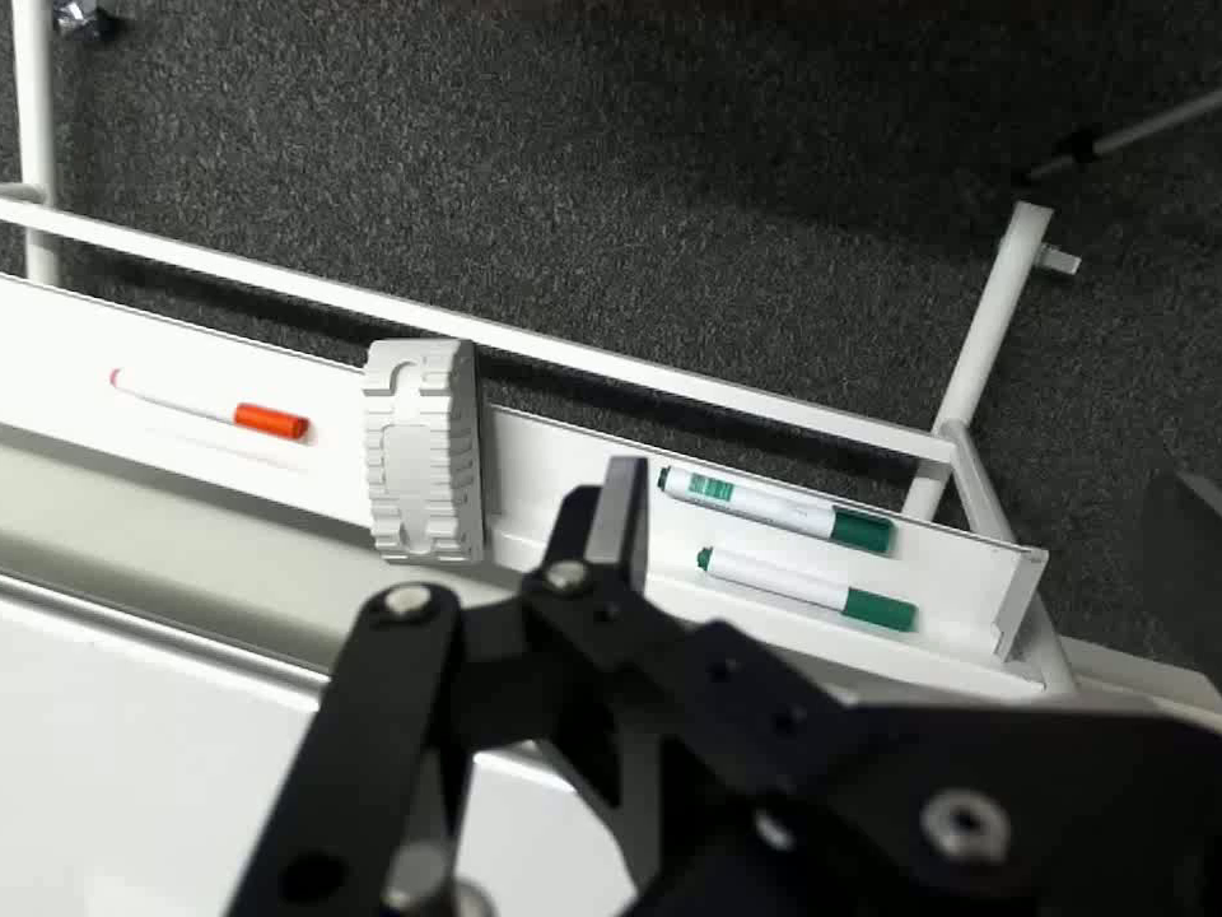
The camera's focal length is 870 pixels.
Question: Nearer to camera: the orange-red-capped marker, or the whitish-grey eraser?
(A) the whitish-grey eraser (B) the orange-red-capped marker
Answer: A

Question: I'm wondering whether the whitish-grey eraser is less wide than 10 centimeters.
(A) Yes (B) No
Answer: A

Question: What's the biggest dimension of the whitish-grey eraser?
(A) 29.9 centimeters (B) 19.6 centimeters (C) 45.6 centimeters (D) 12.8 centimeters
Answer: D

